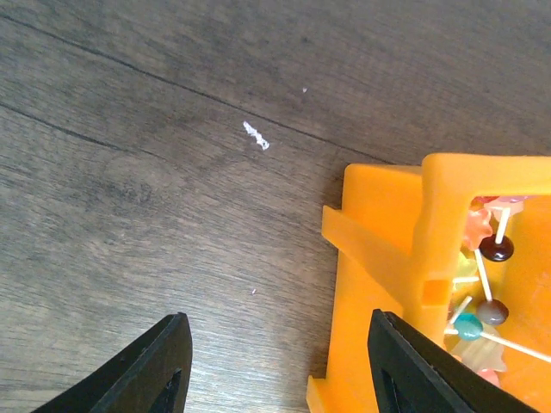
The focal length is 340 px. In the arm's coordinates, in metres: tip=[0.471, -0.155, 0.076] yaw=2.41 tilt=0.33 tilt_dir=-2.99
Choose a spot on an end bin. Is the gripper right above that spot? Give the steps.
End bin: at (379, 258)
Going straight down, the gripper lands at: (251, 259)
Offset right in the picture ≈ 0.036 m
Offset up in the picture ≈ 0.015 m
Picture right, in the arm's axes = (cos(yaw), sin(yaw)) = (cos(2.41), sin(2.41)) = (-0.744, 0.668)
Picture up, in the arm's axes = (-sin(yaw), cos(yaw)) = (-0.668, -0.744)
Move = offset right × picture right + offset up × picture up = 0.036 × (-0.744, 0.668) + 0.015 × (-0.668, -0.744) = (-0.037, 0.013) m
Goal = tip + move = (0.471, -0.155) + (-0.037, 0.013) = (0.434, -0.142) m
Distance to move = √((-0.037)² + 0.013²) = 0.039 m
Lined up (within 0.02 m)? 0.039 ≥ 0.02, so no
